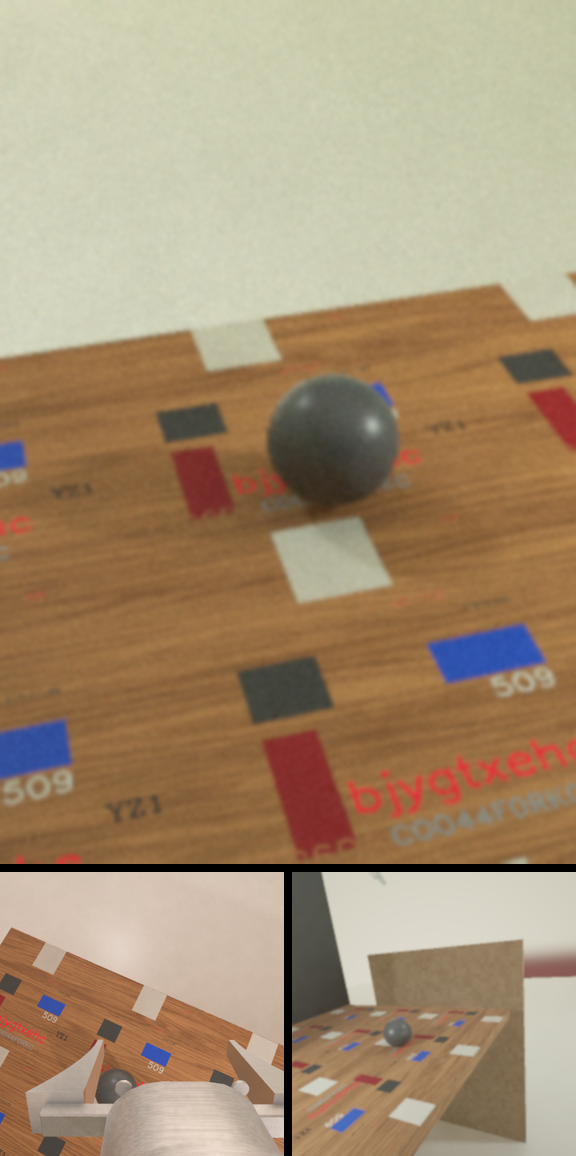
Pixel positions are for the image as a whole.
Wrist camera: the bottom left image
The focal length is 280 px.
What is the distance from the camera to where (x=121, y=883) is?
1.347 m

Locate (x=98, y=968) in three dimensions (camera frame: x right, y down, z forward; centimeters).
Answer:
(-8.0, -8.4, 51.5)

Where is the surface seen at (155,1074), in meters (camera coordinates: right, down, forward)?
(0.023, 0.101, 0.469)

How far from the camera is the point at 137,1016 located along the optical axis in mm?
493

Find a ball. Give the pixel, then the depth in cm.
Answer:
[109,1084], 40.3 cm

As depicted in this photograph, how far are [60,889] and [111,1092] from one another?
1.242 metres

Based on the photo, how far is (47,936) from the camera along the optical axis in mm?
1287

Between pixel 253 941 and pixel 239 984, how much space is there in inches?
8.61

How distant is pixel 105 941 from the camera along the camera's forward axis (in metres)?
1.275

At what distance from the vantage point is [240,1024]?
1174mm

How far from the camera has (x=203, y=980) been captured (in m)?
1.223

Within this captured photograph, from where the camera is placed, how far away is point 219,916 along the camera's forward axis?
1.296 metres

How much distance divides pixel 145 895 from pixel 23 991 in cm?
100.5

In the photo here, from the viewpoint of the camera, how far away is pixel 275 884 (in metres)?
1.330
